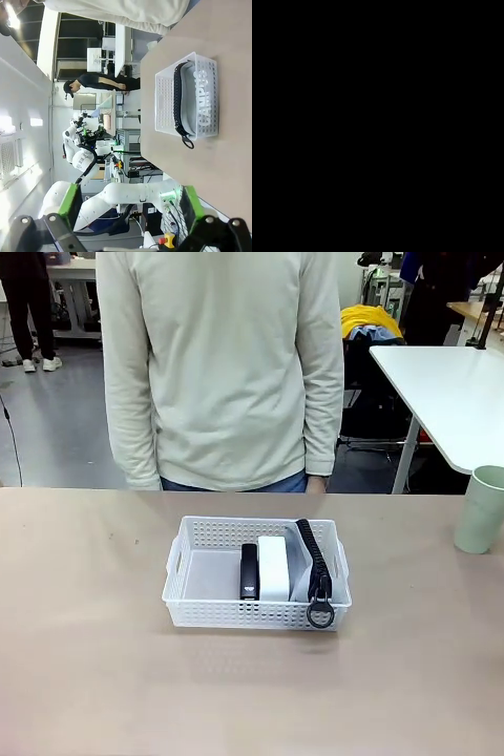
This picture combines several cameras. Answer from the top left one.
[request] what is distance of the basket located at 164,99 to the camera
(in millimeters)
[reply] 686 millimeters
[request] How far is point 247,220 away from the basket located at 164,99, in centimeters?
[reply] 49.4 centimeters
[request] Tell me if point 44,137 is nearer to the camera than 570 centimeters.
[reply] yes
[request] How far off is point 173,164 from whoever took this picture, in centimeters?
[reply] 71.1 centimeters
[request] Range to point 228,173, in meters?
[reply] 0.396 meters
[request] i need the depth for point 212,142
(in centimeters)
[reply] 46.5 centimeters
